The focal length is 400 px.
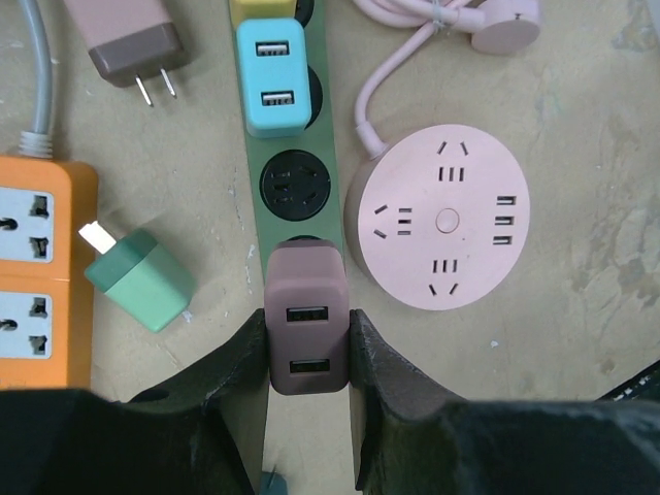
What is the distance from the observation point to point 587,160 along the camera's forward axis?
0.276m

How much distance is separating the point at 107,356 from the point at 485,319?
24.6cm

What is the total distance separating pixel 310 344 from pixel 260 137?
0.106m

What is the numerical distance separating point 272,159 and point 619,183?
0.250m

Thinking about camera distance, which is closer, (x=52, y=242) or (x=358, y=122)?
(x=52, y=242)

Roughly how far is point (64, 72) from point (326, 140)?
5.42 inches

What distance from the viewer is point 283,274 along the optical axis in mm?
125

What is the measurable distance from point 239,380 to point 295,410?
1.3 centimetres

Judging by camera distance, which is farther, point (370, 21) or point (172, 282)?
point (370, 21)

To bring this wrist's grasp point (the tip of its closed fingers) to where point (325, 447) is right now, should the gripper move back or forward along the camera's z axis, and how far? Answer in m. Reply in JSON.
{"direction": "back", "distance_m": 0.099}

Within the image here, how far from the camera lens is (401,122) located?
0.798 feet

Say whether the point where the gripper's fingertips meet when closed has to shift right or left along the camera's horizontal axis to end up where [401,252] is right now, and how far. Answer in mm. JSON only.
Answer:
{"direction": "right", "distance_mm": 46}

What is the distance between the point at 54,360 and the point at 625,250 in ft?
1.236

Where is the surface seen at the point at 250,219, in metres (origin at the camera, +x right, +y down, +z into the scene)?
(-0.050, -0.019, 0.236)

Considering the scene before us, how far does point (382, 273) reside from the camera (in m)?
0.228

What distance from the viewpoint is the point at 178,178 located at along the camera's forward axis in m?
0.223

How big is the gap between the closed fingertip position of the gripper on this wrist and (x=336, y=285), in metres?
0.032

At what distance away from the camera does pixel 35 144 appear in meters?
0.191

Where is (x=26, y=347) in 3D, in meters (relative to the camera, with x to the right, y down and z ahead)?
(-0.152, 0.047, 0.195)

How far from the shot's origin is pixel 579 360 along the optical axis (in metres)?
0.310

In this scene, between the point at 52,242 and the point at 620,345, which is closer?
the point at 52,242

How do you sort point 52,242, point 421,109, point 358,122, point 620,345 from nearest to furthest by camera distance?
point 52,242, point 358,122, point 421,109, point 620,345

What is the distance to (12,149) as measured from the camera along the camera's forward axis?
204 mm

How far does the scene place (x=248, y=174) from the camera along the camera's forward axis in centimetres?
23.1

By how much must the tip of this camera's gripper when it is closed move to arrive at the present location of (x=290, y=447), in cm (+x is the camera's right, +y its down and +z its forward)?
(0.0, 1.2, -7.4)

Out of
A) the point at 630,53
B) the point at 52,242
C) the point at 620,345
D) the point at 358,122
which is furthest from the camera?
the point at 620,345

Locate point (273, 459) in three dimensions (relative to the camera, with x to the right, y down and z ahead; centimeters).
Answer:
(-0.8, 2.8, 5.3)
